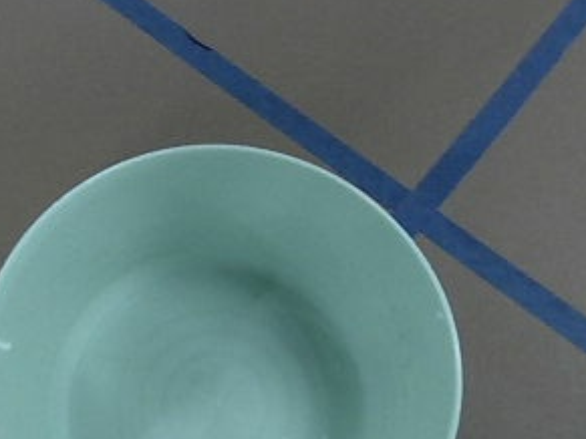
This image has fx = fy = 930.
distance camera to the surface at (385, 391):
10.1 inches
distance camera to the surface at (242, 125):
12.5 inches
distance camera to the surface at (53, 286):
10.1 inches
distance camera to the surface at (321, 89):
12.9 inches
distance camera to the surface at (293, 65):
13.1 inches
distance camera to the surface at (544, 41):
13.6 inches
